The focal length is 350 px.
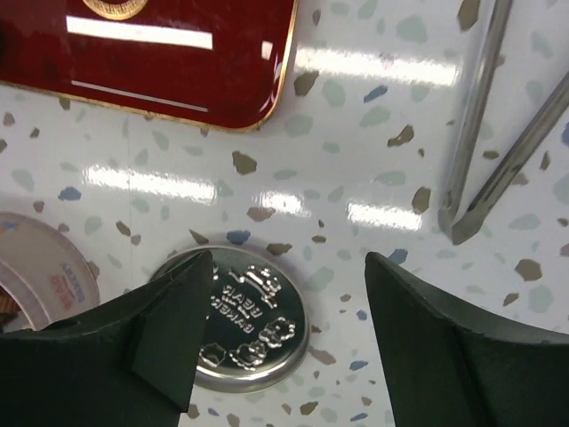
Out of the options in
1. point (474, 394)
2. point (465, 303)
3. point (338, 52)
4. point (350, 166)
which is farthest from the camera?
point (350, 166)

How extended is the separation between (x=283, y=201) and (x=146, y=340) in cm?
18.2

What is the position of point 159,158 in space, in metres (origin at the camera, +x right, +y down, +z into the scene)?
(-0.096, -0.044, 0.254)

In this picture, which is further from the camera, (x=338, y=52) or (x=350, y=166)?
(x=350, y=166)

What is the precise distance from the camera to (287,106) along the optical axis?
235 millimetres

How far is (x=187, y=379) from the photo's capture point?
0.112m

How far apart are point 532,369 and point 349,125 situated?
0.204 m

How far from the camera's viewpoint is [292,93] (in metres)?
0.232

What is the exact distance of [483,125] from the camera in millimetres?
228

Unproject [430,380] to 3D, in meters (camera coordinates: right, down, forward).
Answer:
(0.032, 0.037, 0.079)

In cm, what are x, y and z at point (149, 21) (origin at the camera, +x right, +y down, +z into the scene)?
(-9.1, -12.7, 22.3)

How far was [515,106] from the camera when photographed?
0.222 metres

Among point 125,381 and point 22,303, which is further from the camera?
point 22,303

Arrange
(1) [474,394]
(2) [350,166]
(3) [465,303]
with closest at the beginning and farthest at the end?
(1) [474,394] < (3) [465,303] < (2) [350,166]

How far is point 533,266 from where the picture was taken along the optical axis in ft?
0.837

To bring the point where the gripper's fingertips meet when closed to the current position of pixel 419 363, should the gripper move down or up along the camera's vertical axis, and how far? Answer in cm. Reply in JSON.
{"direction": "down", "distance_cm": 1.8}

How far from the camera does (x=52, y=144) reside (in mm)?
257

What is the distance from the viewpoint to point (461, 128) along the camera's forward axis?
0.229 metres

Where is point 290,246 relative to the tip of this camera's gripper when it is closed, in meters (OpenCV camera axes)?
(0.000, 0.003, 0.118)

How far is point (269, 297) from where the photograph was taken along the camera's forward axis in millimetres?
281

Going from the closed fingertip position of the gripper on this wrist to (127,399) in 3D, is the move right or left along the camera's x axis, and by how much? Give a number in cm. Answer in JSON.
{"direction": "left", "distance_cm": 3.3}

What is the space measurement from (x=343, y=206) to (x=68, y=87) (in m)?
0.206

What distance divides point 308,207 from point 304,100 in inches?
2.92

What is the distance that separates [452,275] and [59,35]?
0.324m

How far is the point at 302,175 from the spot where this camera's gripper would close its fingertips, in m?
0.111

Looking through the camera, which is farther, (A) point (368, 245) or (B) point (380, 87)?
(A) point (368, 245)

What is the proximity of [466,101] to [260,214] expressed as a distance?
0.158 meters
